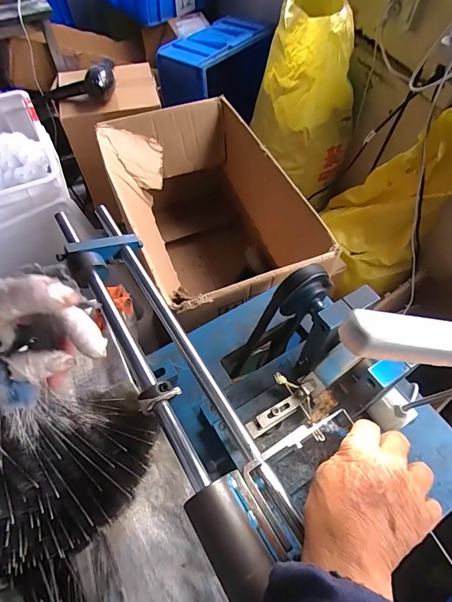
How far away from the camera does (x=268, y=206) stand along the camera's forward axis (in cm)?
76.1

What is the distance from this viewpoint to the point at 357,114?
1075 mm

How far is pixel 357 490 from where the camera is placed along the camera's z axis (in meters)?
0.239

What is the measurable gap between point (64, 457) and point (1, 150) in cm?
76.1

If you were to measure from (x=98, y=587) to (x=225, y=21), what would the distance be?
1.638 metres

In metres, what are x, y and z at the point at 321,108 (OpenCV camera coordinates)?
(0.252, -0.506, 0.937)

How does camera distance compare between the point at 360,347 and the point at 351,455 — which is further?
the point at 351,455

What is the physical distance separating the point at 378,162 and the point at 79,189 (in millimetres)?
1233

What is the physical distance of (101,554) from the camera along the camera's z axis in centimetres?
35.3

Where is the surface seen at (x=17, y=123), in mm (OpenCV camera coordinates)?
(-558, -474, 945)

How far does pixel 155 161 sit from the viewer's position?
0.820 metres

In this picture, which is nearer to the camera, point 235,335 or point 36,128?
point 235,335

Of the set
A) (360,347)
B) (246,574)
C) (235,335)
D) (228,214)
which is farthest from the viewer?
(228,214)

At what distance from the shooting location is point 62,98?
3.553ft

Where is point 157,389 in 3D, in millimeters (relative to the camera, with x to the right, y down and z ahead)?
(-60, 77, 312)

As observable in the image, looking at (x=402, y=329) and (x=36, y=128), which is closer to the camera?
(x=402, y=329)

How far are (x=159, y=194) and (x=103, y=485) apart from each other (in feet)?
2.508

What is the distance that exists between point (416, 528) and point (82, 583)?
299 millimetres

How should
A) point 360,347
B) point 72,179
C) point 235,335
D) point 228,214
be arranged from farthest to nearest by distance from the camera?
point 72,179, point 228,214, point 235,335, point 360,347

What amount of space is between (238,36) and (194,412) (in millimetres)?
1317

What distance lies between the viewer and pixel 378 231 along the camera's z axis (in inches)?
39.65

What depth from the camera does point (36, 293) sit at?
16.1cm

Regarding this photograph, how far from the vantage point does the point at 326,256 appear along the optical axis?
0.601 metres
